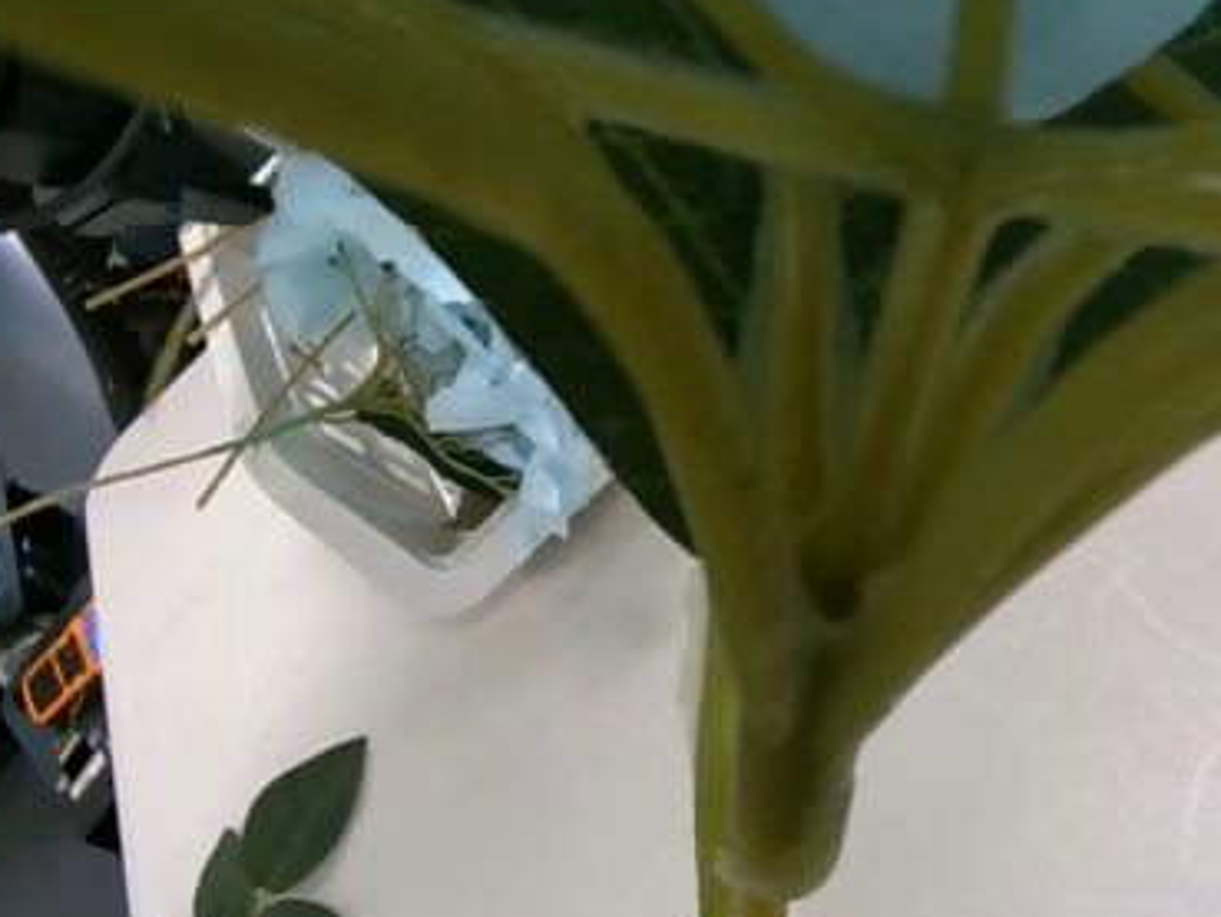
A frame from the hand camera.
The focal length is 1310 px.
1. Tell me how long the big dark green leaf near (299, 819) is, end to end. A rough figure will do.
7cm
2. what is distance of the big dark green leaf near (299, 819) to the camera
A rough figure will do.
57cm
